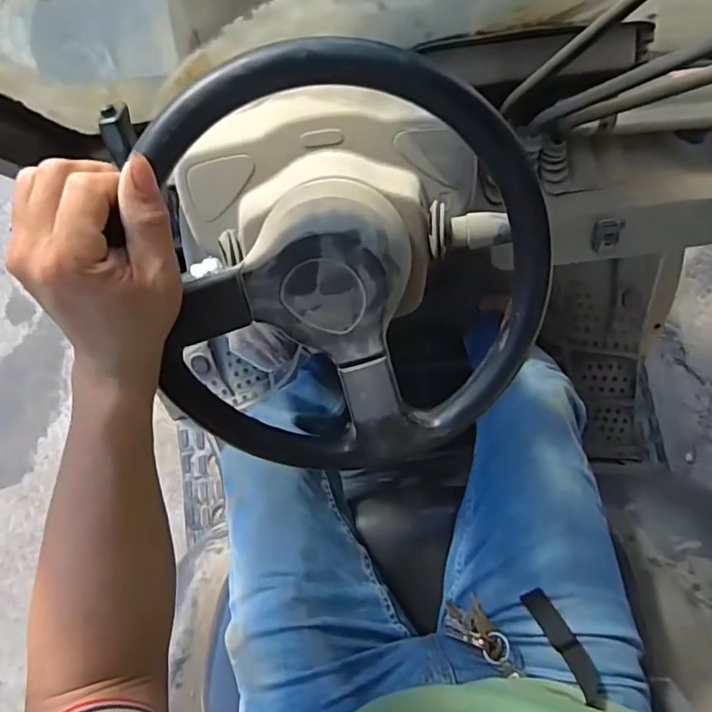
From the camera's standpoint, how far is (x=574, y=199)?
69.5 centimetres

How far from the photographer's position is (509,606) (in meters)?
0.55

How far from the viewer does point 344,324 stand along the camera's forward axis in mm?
397

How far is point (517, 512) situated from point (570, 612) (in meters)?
0.10

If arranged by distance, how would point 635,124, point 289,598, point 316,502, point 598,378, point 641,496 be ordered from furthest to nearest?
1. point 598,378
2. point 641,496
3. point 635,124
4. point 316,502
5. point 289,598

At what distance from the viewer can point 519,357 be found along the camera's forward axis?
387 millimetres

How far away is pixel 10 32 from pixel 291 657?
0.61m

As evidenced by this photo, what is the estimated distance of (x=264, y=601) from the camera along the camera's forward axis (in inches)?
21.20

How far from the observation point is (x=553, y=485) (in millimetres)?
560

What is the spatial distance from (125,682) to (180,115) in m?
0.35

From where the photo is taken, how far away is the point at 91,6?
65.6cm

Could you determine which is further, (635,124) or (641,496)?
(641,496)

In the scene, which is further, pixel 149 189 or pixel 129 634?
pixel 129 634

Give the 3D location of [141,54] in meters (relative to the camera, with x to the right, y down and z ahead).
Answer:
(-0.278, -0.390, 0.706)

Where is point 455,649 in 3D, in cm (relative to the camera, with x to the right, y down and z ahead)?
(9.9, 29.2, 54.2)

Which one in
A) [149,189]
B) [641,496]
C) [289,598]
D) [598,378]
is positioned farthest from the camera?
[598,378]

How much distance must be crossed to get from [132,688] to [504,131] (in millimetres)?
418

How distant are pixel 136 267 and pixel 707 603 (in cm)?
77.0

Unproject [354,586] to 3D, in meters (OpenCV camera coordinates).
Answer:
(-0.002, 0.244, 0.578)

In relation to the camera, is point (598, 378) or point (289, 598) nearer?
point (289, 598)

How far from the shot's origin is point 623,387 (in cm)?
104.4

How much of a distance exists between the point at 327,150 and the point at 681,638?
725mm

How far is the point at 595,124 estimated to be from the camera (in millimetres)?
661
